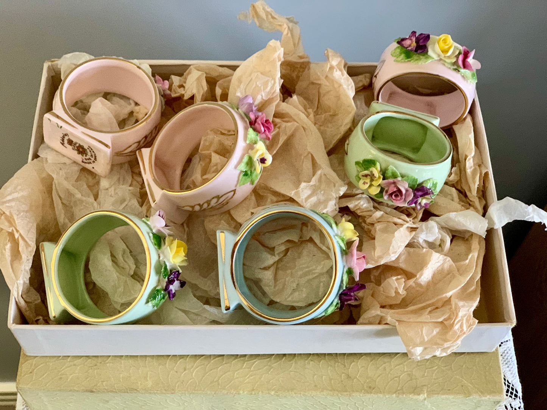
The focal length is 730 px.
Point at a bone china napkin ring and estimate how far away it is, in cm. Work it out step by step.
Position in the image: (338, 254)
Edges: (218, 271), (364, 261)
Apparent size = sqrt((364 - 218)**2 + (271 - 261)**2) = 146 px
Actual size ~ 6.1 cm
Distance from the camera = focal length * actual size / apparent size = 730 * 6.1 / 146 = 30.5 cm
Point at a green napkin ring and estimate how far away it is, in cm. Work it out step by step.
Position in the image: (76, 256)
Edges: (45, 281), (185, 251)
Apparent size = sqrt((185 - 45)**2 + (281 - 251)**2) = 143 px
Actual size ~ 6.1 cm
Distance from the camera = focal length * actual size / apparent size = 730 * 6.1 / 143 = 31.1 cm
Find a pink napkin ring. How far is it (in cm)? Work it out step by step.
Position in the image: (187, 139)
Edges: (148, 197), (265, 118)
Apparent size = sqrt((265 - 148)**2 + (197 - 118)**2) = 141 px
Actual size ~ 6.3 cm
Distance from the camera = focal length * actual size / apparent size = 730 * 6.3 / 141 = 32.6 cm
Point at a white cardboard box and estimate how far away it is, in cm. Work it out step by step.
Position in the image: (268, 336)
Edges: (11, 297), (509, 289)
Apparent size = sqrt((509 - 11)**2 + (297 - 289)**2) = 498 px
Actual size ~ 21.3 cm
Distance from the camera = focal length * actual size / apparent size = 730 * 21.3 / 498 = 31.2 cm
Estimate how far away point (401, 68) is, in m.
0.339
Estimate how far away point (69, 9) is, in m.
0.385
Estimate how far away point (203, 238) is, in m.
0.341
